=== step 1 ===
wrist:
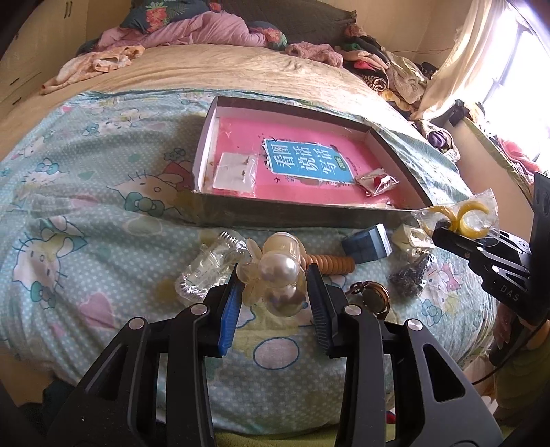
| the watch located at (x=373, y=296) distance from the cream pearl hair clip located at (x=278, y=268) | 115 millimeters |
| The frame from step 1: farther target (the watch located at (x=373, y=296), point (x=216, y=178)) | point (x=216, y=178) |
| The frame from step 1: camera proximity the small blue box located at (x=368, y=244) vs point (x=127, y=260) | point (x=127, y=260) |
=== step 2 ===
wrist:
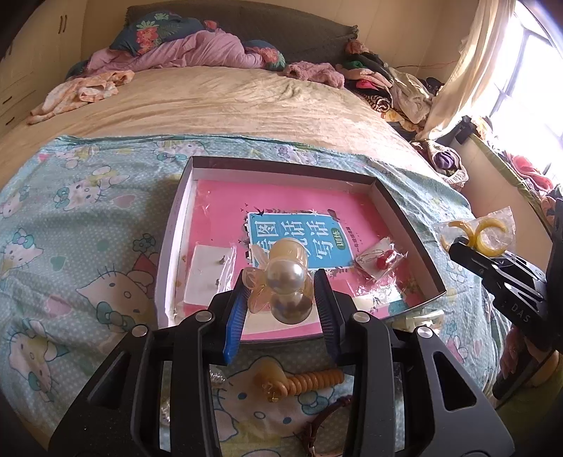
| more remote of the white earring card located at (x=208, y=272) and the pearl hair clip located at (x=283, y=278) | the white earring card |
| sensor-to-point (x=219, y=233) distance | 230 millimeters |
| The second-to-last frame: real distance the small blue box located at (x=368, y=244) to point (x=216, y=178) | 158 millimeters |
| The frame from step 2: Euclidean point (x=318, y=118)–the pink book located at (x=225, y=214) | 519 millimeters |
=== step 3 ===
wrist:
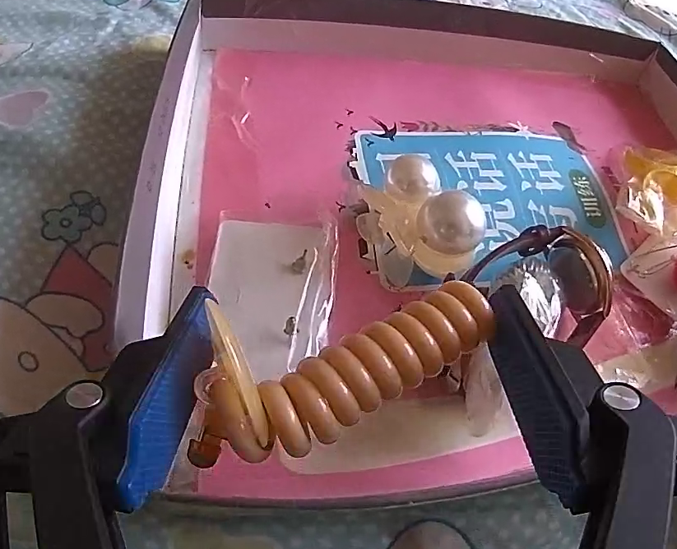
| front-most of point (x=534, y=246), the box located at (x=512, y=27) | point (x=534, y=246) |
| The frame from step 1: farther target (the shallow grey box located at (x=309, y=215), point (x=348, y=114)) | point (x=348, y=114) |
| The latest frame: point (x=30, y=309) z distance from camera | 159 millimeters |
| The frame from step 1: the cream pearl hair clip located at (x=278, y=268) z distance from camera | 105 millimeters |
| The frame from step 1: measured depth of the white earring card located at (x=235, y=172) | 213 millimeters |
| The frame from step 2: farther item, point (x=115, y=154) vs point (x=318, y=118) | point (x=318, y=118) |
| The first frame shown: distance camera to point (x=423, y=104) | 1237 millimeters |
